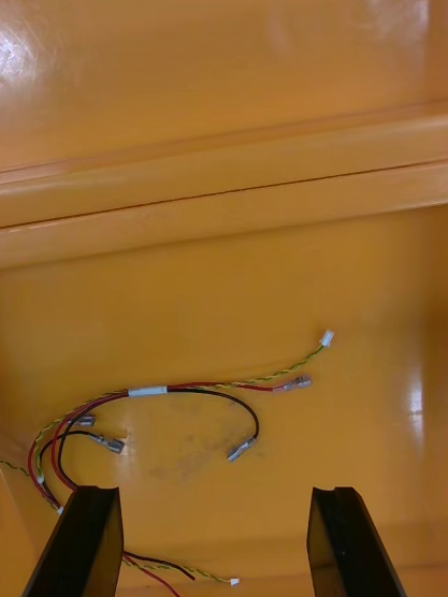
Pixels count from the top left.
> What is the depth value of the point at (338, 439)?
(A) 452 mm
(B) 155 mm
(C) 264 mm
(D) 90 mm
C
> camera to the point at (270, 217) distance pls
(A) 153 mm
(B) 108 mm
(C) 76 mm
A
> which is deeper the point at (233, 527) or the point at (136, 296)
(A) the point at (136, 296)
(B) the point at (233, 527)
B
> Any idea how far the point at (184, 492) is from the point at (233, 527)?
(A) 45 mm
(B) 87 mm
A
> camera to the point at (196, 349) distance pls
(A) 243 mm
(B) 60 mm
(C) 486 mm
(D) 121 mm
A
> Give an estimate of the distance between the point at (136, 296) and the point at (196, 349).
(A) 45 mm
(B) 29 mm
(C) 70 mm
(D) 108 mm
A
